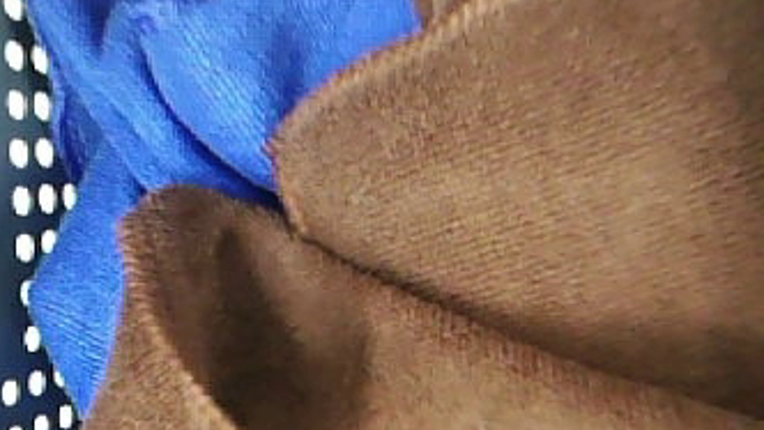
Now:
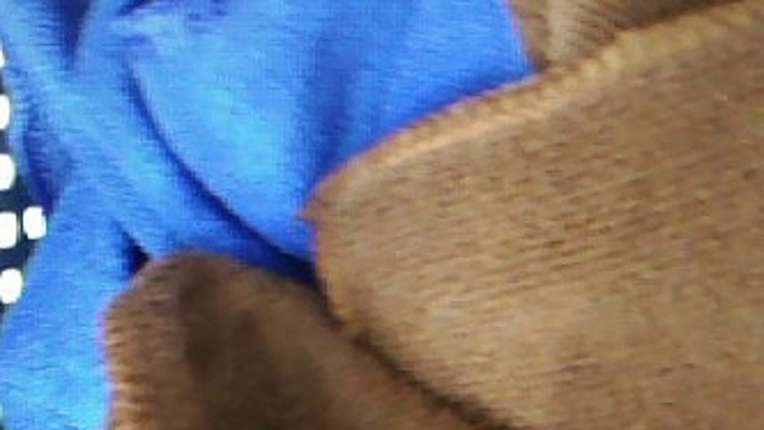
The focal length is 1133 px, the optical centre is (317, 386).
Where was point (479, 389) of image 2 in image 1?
[389, 257]
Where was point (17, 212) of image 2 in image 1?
[56, 186]
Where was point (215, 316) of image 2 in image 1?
[204, 232]
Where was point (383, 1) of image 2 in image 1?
out of view
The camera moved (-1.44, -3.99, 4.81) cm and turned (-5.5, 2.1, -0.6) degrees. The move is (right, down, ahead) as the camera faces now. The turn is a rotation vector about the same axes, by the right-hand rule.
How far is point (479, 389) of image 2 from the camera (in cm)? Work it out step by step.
Same point in image 1: (389, 257)
Lens distortion: small
Corrected for the turn = (389, 257) rotated by (5.5, -2.1, 0.6) degrees = (350, 146)
Parallax in y = 146 - 389 = -243 px
Pixels from centre = 146 - 386 = -240 px
Depth = (focal length · move down - pixels from centre · move ahead) / parallax = (1133 · (-3.99) - (-240) · 4.81) / (-243) = (-4520.67 - (-1154.4)) / (-243) = -3366.27 / (-243) = 13.9 cm
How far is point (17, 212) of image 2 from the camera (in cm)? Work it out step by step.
Same point in image 1: (56, 186)
Lens distortion: small
Corrected for the turn = (56, 186) rotated by (5.5, -2.1, 0.6) degrees = (8, 66)
Parallax in y = 66 - 212 = -146 px
Pixels from centre = 66 - 386 = -320 px
Depth = (focal length · move down - pixels from centre · move ahead) / parallax = (1133 · (-3.99) - (-320) · 4.81) / (-146) = (-4520.67 - (-1539.2)) / (-146) = -2981.47 / (-146) = 20.4 cm
